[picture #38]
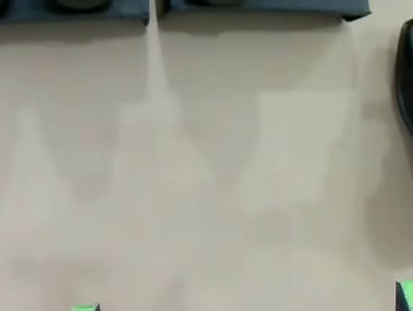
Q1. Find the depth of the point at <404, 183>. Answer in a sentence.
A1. The camera sees the point at <404, 183> at a depth of 0.557 metres.

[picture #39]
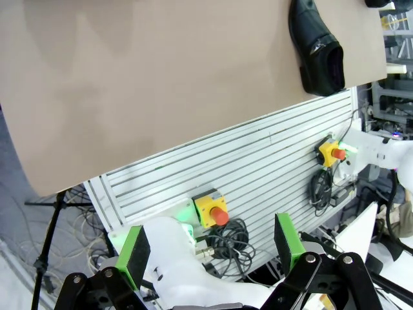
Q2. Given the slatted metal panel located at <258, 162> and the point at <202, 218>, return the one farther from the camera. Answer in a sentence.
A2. Of the pair the slatted metal panel located at <258, 162> and the point at <202, 218>, the one farther out is the slatted metal panel located at <258, 162>.

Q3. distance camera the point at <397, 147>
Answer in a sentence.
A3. Seen from the camera, the point at <397, 147> lies at a depth of 0.634 metres.

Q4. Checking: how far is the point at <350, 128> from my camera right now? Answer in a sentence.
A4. The point at <350, 128> appears at a camera distance of 0.832 metres.

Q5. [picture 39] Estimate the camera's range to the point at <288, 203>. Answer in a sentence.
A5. Seen from the camera, the point at <288, 203> lies at a depth of 0.815 metres.

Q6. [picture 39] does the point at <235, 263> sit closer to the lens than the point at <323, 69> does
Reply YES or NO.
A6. NO.

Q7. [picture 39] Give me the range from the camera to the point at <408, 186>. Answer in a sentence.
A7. Along the camera's viewing axis, the point at <408, 186> is 0.558 metres out.

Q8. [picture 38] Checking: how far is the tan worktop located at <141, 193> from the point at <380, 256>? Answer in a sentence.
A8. The 3D distance between the tan worktop located at <141, 193> and the point at <380, 256> comes to 0.259 metres.

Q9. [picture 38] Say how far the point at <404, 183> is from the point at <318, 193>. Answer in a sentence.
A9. Measured in 3D, the distance from the point at <404, 183> to the point at <318, 193> is 0.109 metres.

